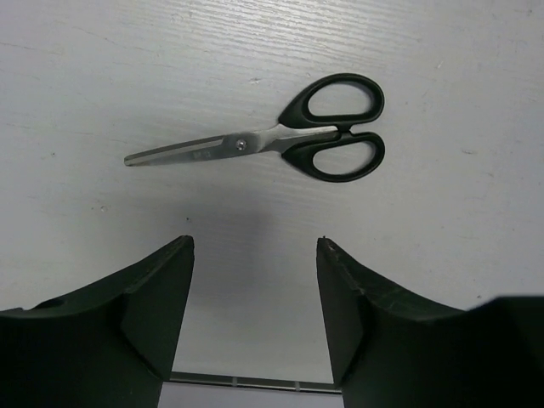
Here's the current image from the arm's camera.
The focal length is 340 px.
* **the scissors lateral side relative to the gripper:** right
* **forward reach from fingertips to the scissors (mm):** 78
